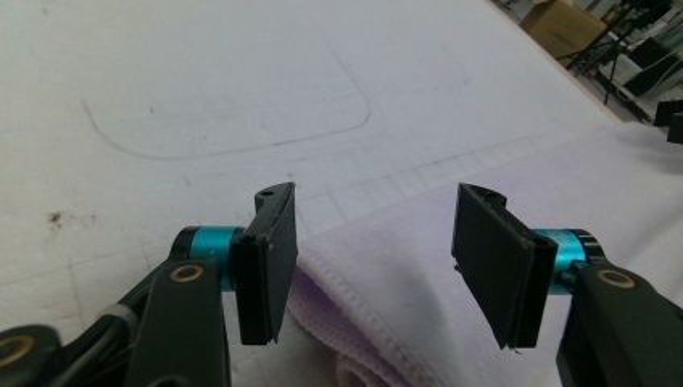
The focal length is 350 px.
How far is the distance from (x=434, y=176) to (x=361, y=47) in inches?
4.64

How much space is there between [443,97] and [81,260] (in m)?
0.238

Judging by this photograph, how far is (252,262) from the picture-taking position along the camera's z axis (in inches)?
2.74

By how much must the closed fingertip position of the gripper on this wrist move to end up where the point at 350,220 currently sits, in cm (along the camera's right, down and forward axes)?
(-0.6, 0.5, 4.4)

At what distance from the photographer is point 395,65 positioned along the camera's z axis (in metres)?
0.259

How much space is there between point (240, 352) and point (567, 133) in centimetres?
33.2

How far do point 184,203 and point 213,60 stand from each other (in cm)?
9.1

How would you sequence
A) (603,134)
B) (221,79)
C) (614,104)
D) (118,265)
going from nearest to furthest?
(118,265), (221,79), (603,134), (614,104)

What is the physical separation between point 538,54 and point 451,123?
0.891 ft

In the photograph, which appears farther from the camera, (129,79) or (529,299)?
(129,79)

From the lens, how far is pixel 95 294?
0.103m

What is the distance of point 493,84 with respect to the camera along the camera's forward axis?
313mm

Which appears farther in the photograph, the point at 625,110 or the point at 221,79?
the point at 625,110

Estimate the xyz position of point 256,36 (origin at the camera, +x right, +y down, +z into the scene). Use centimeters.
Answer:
(-5.2, -9.5, 21.1)

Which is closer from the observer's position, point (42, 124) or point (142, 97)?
point (42, 124)

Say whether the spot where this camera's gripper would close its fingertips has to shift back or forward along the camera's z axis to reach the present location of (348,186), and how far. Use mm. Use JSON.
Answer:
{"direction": "forward", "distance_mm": 56}

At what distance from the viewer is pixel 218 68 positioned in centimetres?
18.1

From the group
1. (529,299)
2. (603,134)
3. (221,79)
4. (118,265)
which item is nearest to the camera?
(529,299)

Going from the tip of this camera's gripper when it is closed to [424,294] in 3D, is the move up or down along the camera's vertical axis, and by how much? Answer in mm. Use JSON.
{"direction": "down", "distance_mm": 29}

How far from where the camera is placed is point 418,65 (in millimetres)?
274

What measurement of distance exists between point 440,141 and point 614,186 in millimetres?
170

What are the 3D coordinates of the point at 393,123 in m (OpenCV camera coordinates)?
(0.032, -0.043, 0.215)

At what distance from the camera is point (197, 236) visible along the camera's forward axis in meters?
0.076

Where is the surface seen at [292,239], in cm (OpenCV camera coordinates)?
(-1.3, 1.2, 9.4)

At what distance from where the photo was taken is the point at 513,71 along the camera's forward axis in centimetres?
35.1

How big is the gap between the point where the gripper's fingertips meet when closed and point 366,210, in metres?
0.052

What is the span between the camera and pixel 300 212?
0.491ft
